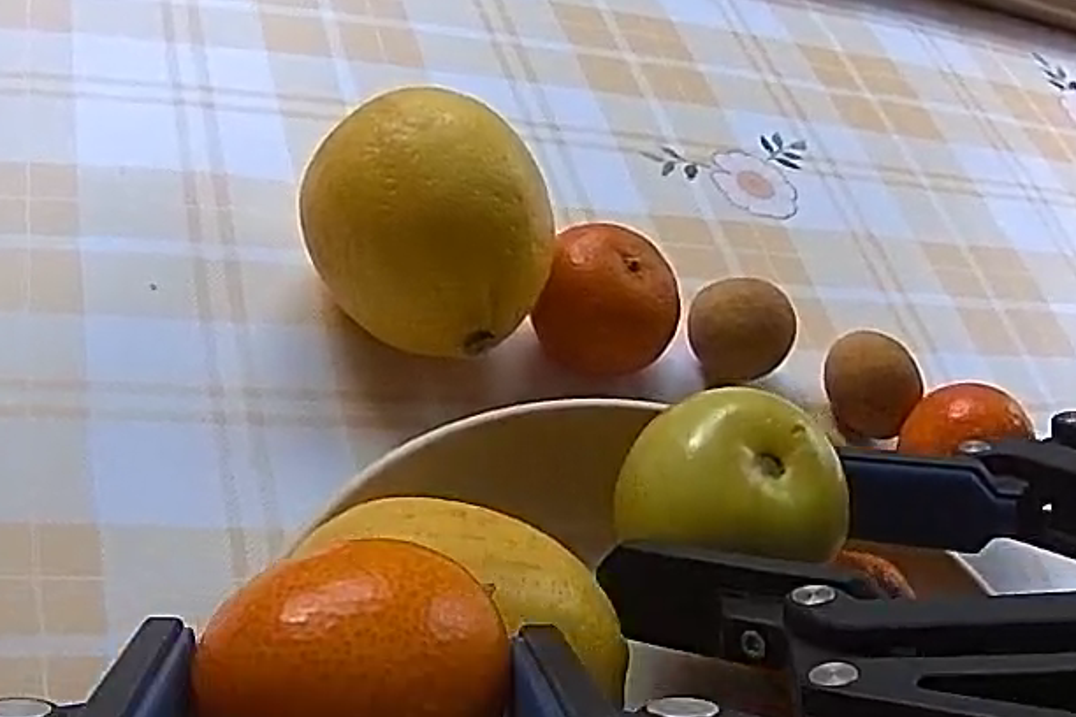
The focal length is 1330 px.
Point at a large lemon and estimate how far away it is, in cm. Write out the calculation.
Pixel: (421, 204)
Edge pixels: (362, 106), (496, 341)
Size in the image = √((496 − 362)² + (341 − 106)²) = 271 px
Real size ≈ 5.9 cm
Distance = focal length × real size / size in the image = 1330 × 5.9 / 271 = 29.0 cm
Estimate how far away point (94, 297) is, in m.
0.295
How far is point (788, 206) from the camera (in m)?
0.395
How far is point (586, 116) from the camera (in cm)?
39.5
